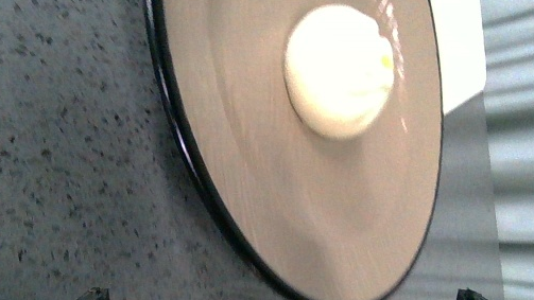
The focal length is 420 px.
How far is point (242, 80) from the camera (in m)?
0.17
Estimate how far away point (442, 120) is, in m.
0.26
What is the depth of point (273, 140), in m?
0.18
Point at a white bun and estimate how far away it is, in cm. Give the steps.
Pixel: (340, 72)
Edges: (339, 4), (339, 139)
Apparent span = 139 - 4 = 135 px
Physical span: about 5.8 cm
Depth = focal length * physical span / apparent span = 420 * 5.8 / 135 = 18.0 cm
